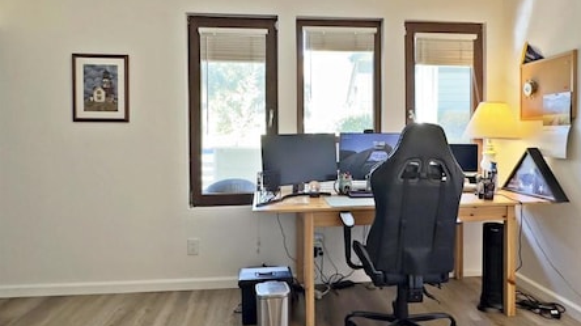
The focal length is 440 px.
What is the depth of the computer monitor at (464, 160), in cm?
343.6
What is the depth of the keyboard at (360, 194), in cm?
310.0
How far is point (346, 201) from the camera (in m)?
2.880
